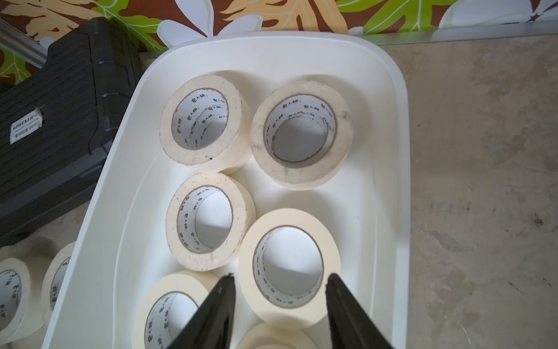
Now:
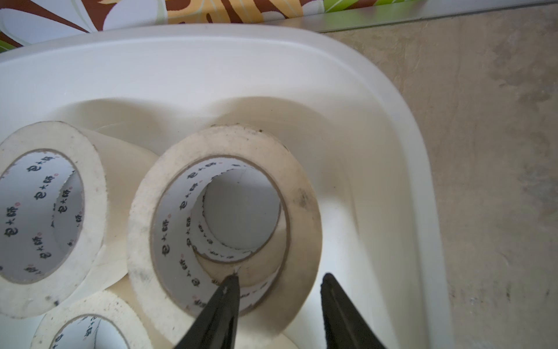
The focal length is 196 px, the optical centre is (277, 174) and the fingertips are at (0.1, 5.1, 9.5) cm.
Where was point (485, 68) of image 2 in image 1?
[466, 73]
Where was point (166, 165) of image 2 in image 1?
[274, 97]
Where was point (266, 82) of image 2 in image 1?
[327, 64]
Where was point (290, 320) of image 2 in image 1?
[332, 168]
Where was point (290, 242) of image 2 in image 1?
[336, 133]
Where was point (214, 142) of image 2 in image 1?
[300, 87]
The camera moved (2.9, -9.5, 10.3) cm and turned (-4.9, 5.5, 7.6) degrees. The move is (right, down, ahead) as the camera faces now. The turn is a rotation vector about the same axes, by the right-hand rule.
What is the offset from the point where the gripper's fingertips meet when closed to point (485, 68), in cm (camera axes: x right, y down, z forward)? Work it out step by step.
Match in image 1: (466, 73)
Lens distortion: small
Corrected for the turn = (466, 73) rotated by (4.9, -5.5, -7.6) degrees = (426, 37)
Disparity in x = 426 - 485 = -59 px
Pixels from centre = 426 - 277 = 149 px
Depth = (focal length · move right - pixels from centre · move ahead) / disparity = (196 · 2.9 - 149 · 10.3) / (-59) = (568.4 - 1534.7) / (-59) = -966.3 / (-59) = 16.4 cm
Right of the camera ≈ 17.5 cm
Down from the camera ≈ -8.3 cm
From the fingertips = (right, down, depth) - fingertips = (17.5, -8.3, 16.4) - (0.1, 5.1, 9.5) = (17.4, -13.4, 6.9) cm
If I closed now, would that point be between the fingertips? no
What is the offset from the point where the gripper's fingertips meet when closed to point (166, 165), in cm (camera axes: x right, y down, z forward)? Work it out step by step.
Match in image 1: (274, 97)
Lens distortion: small, but non-square pixels can throw off triangulation
Depth by eye ≈ 11.6 cm
Right of the camera = (x - centre x) · depth / focal length = (166 - 277) · 11.6 / 196 = -6.6 cm
Down from the camera = (y - centre y) · depth / focal length = (165 - 174) · 11.6 / 196 = -0.5 cm
From the fingertips = (right, down, depth) - fingertips = (-6.6, -0.5, 11.6) - (0.1, 5.1, 9.5) = (-6.7, -5.6, 2.1) cm
If I closed now, would that point be between the fingertips? no
